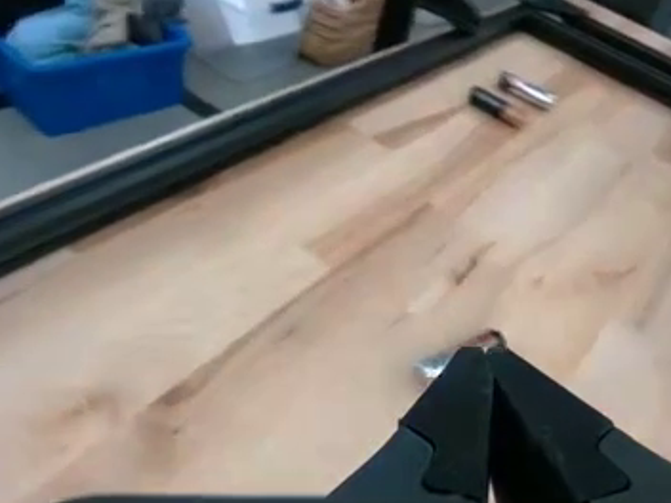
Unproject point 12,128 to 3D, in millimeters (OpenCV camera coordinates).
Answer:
(-827, -317, 1735)

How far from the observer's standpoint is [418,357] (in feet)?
0.972

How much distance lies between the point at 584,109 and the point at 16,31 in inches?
66.77

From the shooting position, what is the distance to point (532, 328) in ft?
1.054

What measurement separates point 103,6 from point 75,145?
43.2cm

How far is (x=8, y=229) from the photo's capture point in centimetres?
29.7

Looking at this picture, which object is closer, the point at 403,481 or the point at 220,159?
the point at 403,481

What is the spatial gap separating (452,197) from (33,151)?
1543mm

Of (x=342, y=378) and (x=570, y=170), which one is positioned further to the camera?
(x=570, y=170)

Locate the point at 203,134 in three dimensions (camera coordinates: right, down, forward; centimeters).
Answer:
(-7.5, -6.8, 37.4)

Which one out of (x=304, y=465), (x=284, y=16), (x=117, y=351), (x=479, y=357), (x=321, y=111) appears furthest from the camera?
(x=284, y=16)

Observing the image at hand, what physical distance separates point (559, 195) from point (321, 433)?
10.02 inches

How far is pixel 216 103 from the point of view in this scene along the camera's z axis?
75.49 inches

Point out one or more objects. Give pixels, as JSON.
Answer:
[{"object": "battery", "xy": [435, 362]}]

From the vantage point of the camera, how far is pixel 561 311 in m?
0.333

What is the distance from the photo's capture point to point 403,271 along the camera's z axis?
13.32 inches

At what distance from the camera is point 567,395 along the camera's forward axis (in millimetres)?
80

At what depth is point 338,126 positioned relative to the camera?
17.00 inches
